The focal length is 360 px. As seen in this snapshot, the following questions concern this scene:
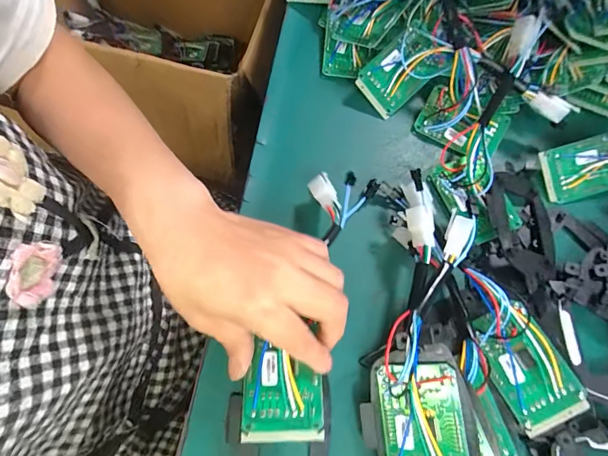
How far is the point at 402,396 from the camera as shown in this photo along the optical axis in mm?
233

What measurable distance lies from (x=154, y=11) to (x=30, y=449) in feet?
4.229

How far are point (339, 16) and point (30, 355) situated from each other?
14.61 inches

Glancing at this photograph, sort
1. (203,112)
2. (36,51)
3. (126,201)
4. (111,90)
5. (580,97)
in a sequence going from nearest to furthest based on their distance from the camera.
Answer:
(126,201)
(36,51)
(111,90)
(580,97)
(203,112)

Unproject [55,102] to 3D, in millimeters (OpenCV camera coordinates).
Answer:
(-160, -81, 232)

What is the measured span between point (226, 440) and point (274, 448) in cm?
3.3

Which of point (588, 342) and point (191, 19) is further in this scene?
point (191, 19)

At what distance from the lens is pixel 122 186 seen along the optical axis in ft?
0.672

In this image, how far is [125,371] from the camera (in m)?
0.322

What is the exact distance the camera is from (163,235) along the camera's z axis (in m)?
0.193

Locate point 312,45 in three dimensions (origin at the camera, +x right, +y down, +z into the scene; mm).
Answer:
(8, -183, 360)

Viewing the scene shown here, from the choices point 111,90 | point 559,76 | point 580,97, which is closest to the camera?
point 111,90

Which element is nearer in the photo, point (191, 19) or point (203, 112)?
point (203, 112)

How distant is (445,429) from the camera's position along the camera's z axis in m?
0.223

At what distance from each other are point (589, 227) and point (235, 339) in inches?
12.36

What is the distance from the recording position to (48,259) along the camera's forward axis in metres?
0.207

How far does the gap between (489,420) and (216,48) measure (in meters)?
0.943

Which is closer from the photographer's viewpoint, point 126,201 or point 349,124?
point 126,201

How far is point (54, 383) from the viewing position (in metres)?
0.223

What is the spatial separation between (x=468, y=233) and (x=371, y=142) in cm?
12.3

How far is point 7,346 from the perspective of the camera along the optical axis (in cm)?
19.8

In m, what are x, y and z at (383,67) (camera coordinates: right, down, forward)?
(0.072, -0.146, 0.327)

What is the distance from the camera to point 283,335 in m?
0.196
